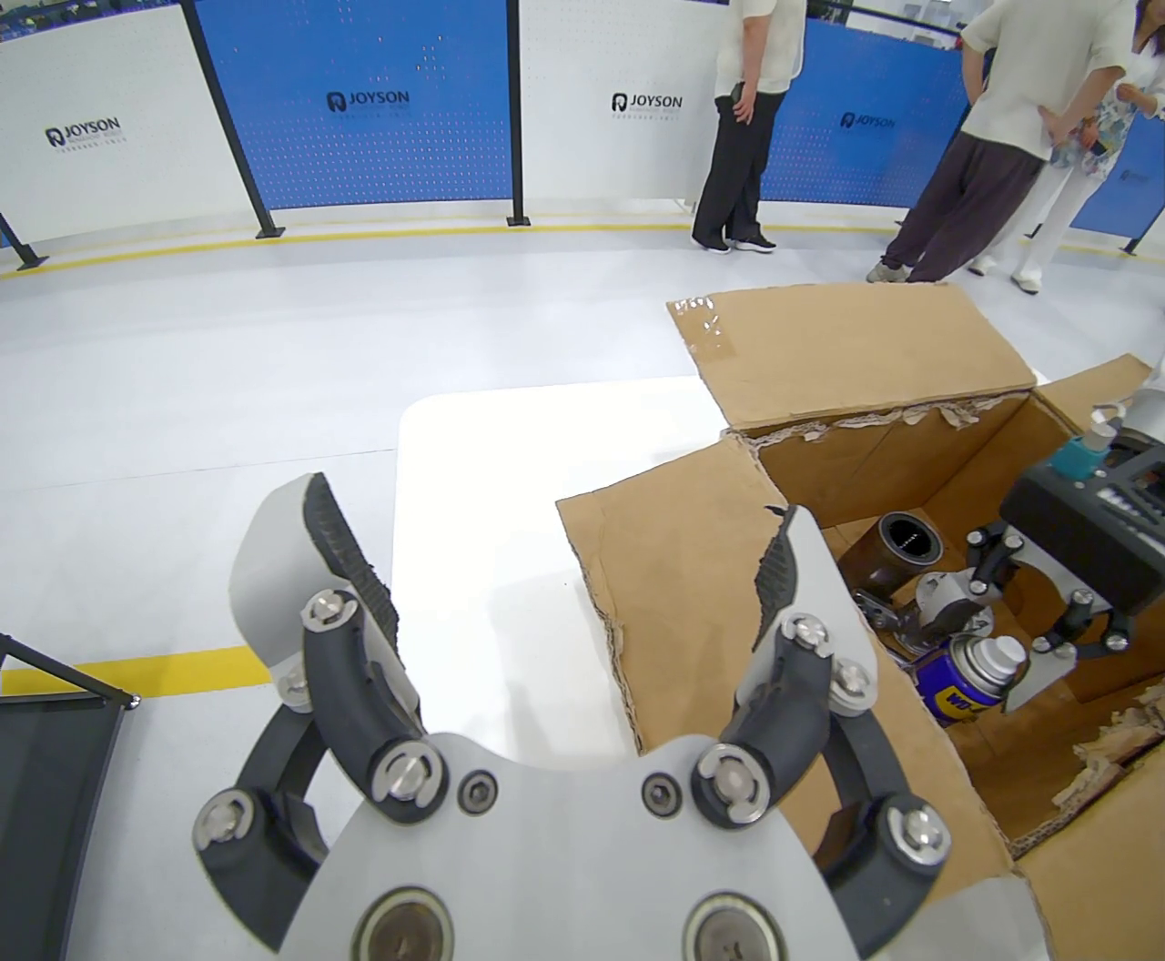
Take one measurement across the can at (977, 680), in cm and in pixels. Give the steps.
Real size: about 4.3 cm
Edges: (950, 641), (995, 704)
Size in the image = sqrt((995 - 950)^2 + (704 - 641)^2) = 77 px
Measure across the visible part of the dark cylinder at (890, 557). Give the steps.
Real size: about 4.7 cm
Edges: (868, 530), (908, 579)
Size in the image = sqrt((908 - 868)^2 + (579 - 530)^2) = 63 px
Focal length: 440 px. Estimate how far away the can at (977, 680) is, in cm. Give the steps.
Depth = focal length * real size / size in the image = 440 * 4.3 / 77 = 24.6 cm
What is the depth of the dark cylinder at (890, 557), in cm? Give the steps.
Depth = focal length * real size / size in the image = 440 * 4.7 / 63 = 32.8 cm
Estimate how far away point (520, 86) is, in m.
2.229
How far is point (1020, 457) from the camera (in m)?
0.346
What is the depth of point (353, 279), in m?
2.132
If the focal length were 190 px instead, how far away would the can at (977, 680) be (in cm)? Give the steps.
Depth = focal length * real size / size in the image = 190 * 4.3 / 77 = 10.6 cm
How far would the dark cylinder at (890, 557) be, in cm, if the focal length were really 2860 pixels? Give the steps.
Depth = focal length * real size / size in the image = 2860 * 4.7 / 63 = 213.4 cm
